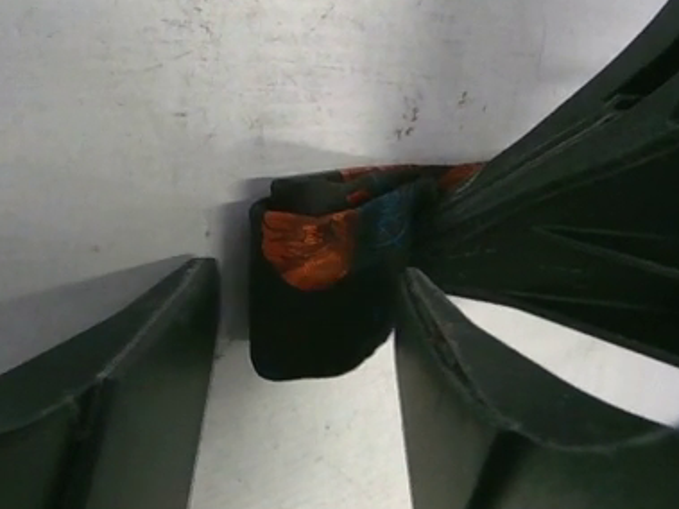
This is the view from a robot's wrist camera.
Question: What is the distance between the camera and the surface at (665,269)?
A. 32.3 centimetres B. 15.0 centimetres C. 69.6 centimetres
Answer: B

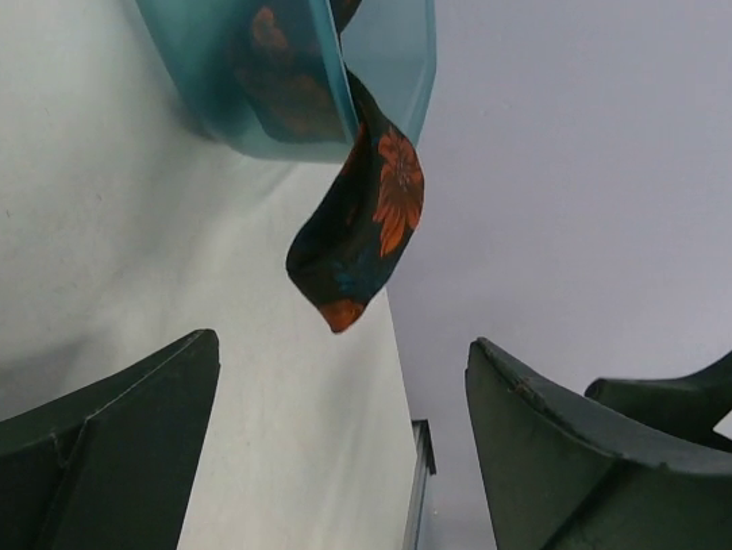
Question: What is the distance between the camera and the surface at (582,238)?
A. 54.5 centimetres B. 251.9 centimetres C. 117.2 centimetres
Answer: A

